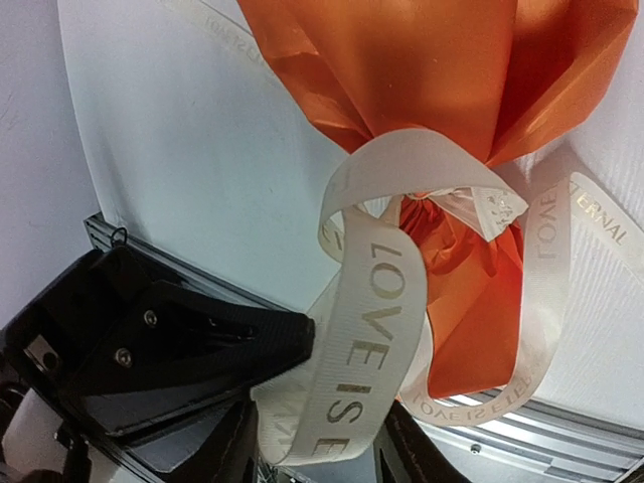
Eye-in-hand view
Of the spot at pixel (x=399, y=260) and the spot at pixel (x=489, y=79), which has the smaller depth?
the spot at pixel (x=399, y=260)

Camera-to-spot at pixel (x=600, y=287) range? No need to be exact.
~17 centimetres

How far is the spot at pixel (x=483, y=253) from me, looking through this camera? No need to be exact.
~17 centimetres

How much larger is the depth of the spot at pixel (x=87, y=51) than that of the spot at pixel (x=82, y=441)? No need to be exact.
~26 centimetres

